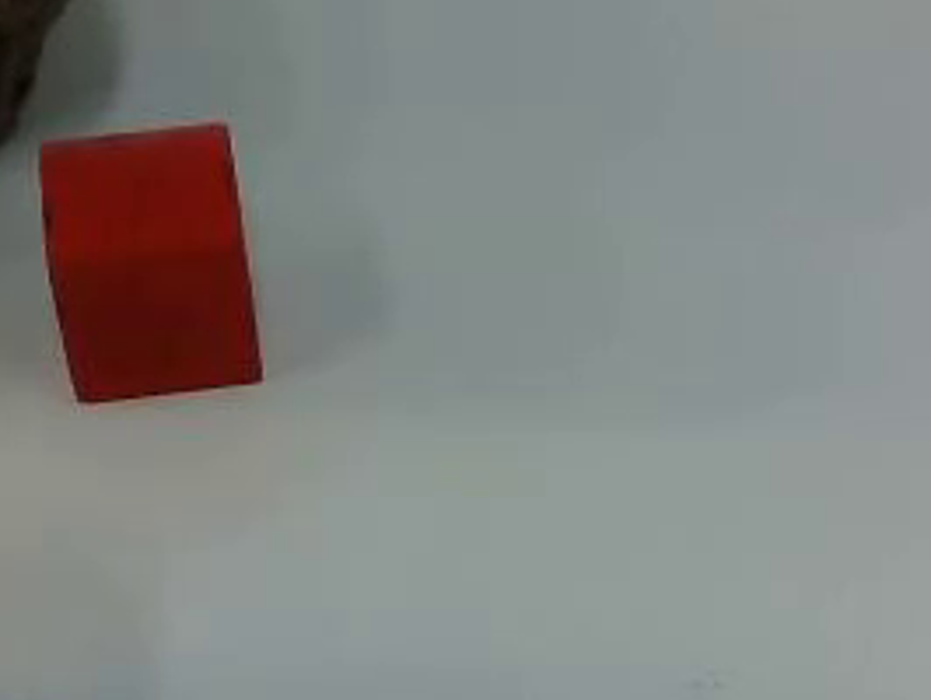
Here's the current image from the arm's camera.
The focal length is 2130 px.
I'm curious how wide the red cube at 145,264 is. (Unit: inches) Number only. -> 1.9
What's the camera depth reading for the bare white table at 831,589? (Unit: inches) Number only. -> 19.8
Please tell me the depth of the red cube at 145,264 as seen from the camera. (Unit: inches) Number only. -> 20.6
